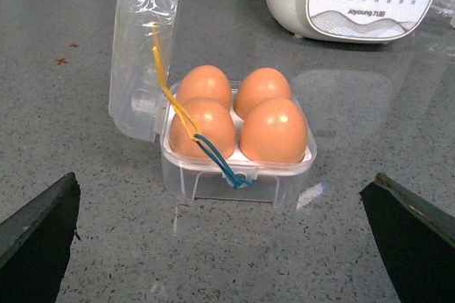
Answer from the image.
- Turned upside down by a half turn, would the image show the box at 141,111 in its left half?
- no
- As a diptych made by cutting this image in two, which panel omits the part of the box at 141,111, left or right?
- right
